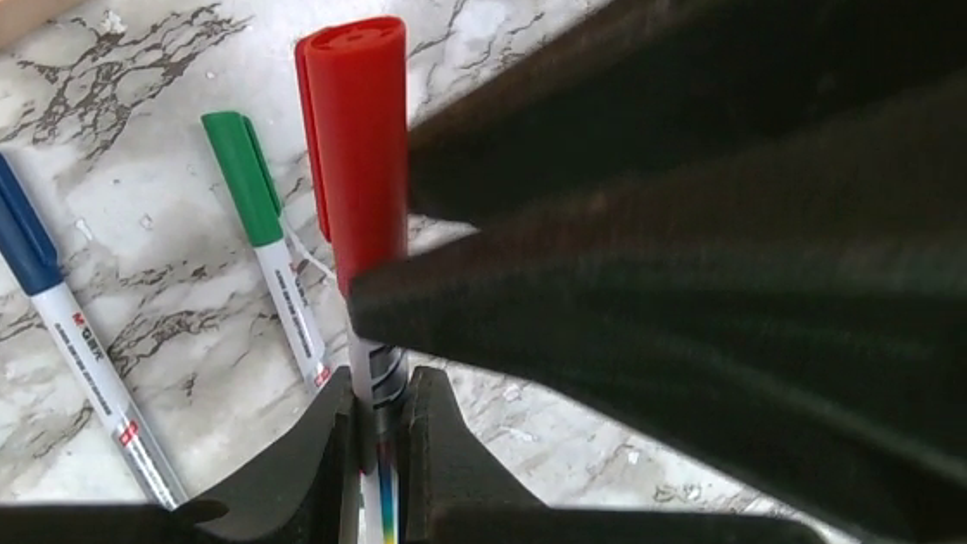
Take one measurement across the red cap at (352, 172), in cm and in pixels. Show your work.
Real size ~ 3.3 cm
Edges: (351, 23), (354, 275)
Size in the image = sqrt((354 - 351)**2 + (275 - 23)**2) = 252 px
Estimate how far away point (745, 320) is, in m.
0.069
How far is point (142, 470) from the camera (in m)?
0.208
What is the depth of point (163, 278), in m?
0.208
